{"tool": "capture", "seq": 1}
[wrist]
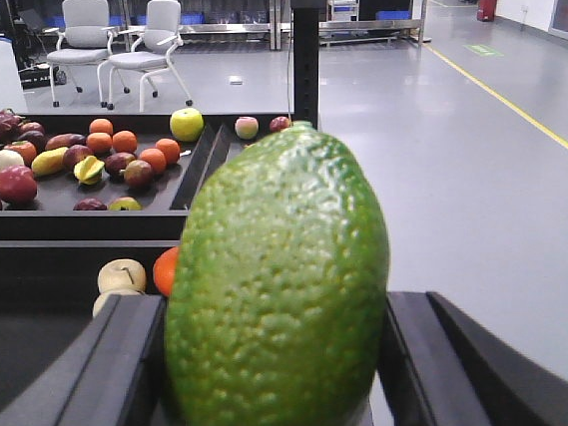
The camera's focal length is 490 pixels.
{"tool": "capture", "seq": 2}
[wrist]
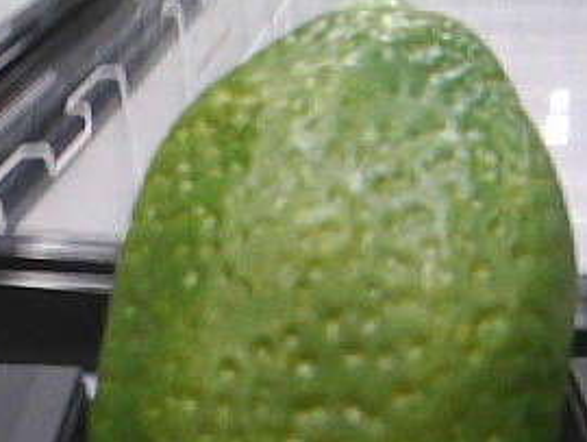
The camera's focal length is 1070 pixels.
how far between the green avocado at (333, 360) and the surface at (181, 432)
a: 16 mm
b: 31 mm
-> a
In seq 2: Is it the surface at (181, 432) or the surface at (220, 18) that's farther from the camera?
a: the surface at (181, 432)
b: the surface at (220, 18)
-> b
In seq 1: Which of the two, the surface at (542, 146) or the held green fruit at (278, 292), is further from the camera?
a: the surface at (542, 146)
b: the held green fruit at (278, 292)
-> a
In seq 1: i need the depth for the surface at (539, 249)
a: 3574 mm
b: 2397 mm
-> b
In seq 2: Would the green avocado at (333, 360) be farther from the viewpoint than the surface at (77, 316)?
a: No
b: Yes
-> a
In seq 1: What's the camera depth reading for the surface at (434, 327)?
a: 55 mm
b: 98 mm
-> b
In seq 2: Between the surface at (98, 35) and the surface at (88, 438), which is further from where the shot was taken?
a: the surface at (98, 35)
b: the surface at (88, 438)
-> a
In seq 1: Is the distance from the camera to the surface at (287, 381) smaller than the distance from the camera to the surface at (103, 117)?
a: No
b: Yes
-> b
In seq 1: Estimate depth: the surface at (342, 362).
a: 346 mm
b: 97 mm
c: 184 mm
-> b
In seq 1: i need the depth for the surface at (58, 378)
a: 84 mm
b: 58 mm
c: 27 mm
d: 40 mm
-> a
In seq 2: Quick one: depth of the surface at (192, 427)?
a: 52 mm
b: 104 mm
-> b
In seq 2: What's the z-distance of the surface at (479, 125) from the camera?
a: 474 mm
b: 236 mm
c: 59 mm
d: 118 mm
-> d
